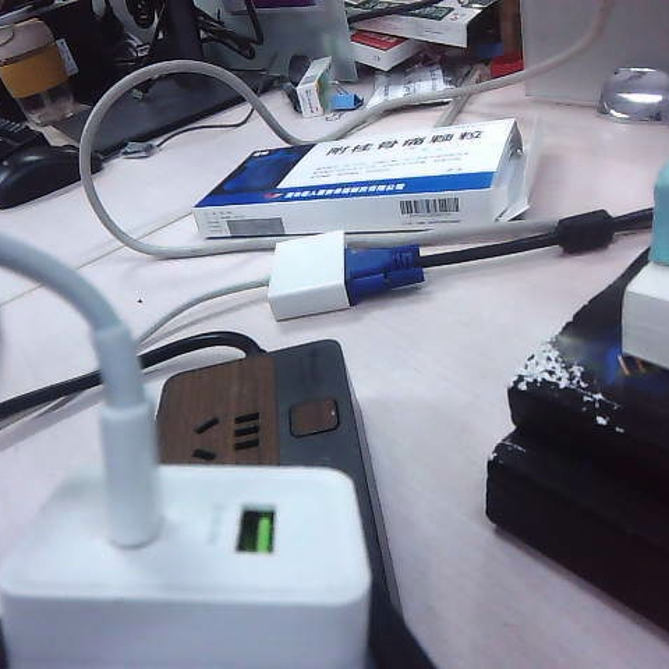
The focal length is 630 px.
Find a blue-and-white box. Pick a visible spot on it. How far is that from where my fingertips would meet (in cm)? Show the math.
Where the fingertips would meet: at (206, 579), depth ≈ 9.6 cm
Blue-and-white box: at (435, 177), depth ≈ 35.4 cm
Forward = object depth − fingertip depth = 35.4 − 9.6 = 25.8 cm
Right of the fingertips ≈ 10.3 cm
Down from the fingertips ≈ -12.3 cm
Distance = √(forward² + right² + down²) = √(25.8² + 10.3² + (-12.3)²) = 30.4 cm
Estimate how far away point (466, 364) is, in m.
0.258
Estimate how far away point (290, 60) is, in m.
0.709
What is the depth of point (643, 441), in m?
0.149
